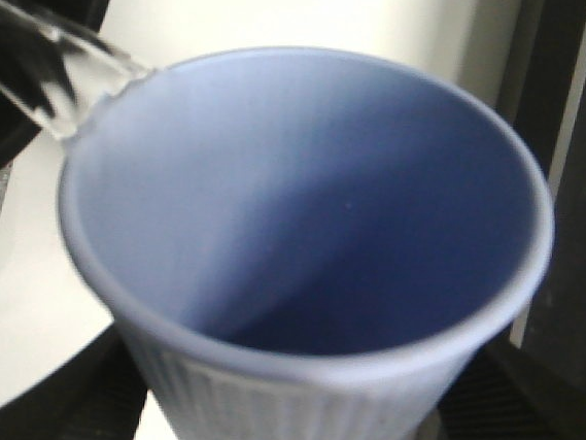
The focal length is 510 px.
Q1. How far off is pixel (x=369, y=189) from whoever took this picture?
A1. approx. 12.7 cm

Q2. 15 cm — is pixel (x=54, y=374) closer than that to the camera?
A2. yes

Q3. As seen in the photo, which lies farther from the camera: pixel (x=158, y=372) or pixel (x=436, y=261)?
A3. pixel (x=436, y=261)

